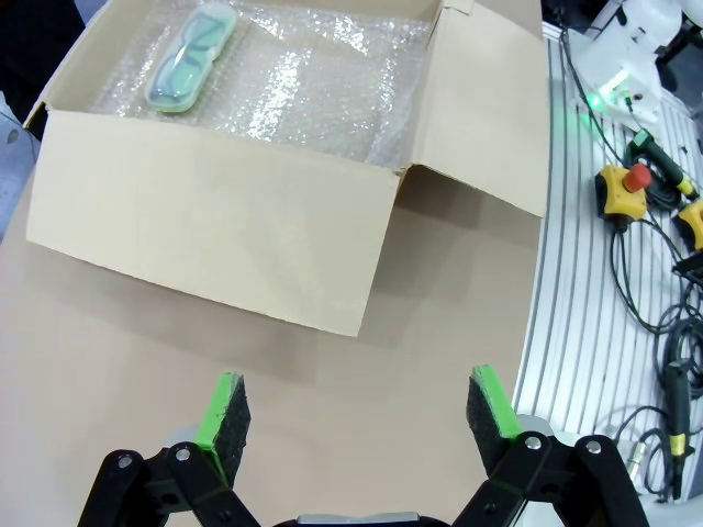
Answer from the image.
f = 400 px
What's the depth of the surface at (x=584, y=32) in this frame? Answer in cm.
Approximately 70.8 centimeters
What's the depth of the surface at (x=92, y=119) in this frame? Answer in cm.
Approximately 28.8 centimeters
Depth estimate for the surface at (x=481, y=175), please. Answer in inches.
Approximately 11.8 inches
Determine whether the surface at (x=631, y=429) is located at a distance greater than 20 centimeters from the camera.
Yes
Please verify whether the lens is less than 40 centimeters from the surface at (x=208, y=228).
Yes
